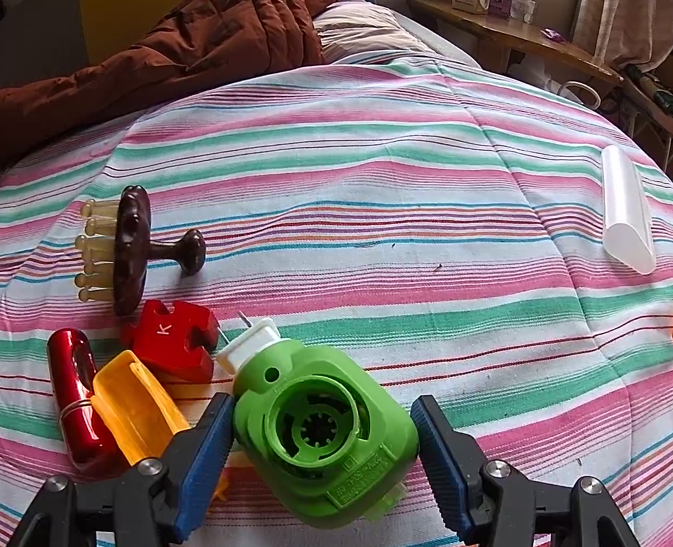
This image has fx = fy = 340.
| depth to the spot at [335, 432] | 4 in |
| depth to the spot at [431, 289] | 6 in |
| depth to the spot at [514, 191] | 8 in |
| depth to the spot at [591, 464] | 4 in |
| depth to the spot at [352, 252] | 7 in |
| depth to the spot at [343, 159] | 9 in |
